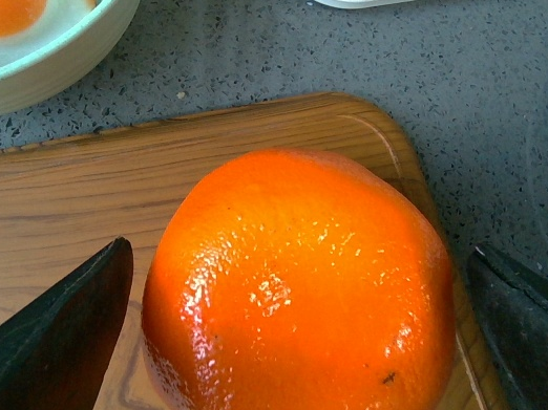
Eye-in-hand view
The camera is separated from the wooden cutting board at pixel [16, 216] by 13.2 cm.
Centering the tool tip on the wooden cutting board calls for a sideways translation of 8.6 cm to the left.
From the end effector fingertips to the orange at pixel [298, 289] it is 2.5 cm.
